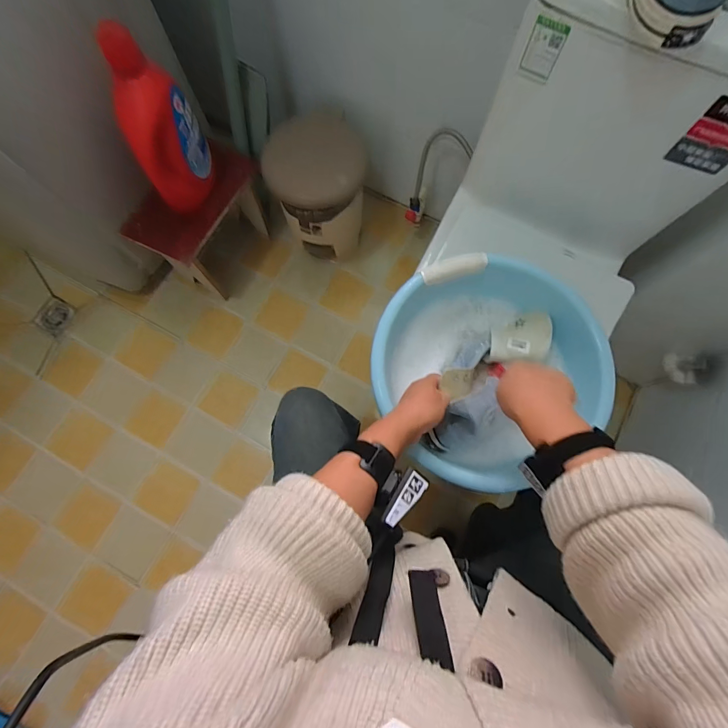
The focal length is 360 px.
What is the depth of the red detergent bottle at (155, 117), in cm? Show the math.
Opposite edges: (103, 20), (201, 205)
True span ≈ 44.7 cm
Span in the image = √((201 − 103)² + (205 − 20)²) = 209 px
Depth = focal length × true span / span in the image = 360 × 44.7 / 209 = 77.0 cm
